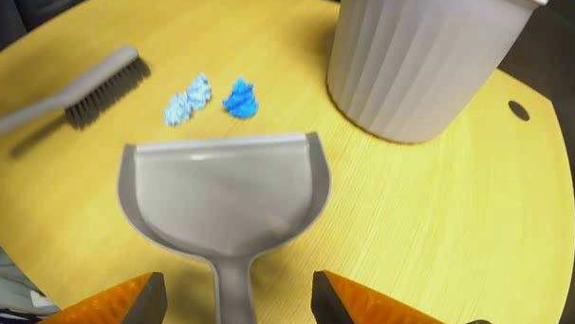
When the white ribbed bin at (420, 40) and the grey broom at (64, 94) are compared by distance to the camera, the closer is the white ribbed bin.
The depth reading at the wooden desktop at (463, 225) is 30.6 cm.
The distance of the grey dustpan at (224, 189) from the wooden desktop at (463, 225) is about 27.6 cm.
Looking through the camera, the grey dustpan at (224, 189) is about 29.7 cm away.
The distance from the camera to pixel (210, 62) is 41.7 cm.
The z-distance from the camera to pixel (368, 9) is 24.0 cm.
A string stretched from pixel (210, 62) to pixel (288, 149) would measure 21.0 cm.
